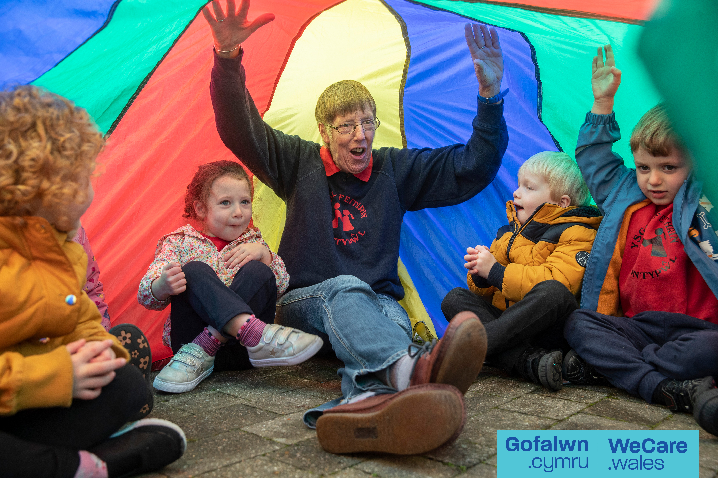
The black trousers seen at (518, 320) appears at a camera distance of 1.81m.
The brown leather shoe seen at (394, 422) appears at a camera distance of 1.32m.
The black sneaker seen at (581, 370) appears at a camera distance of 1.79m.
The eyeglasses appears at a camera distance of 2.02m.
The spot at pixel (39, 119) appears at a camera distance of 1.25m.
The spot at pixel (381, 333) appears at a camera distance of 1.56m.
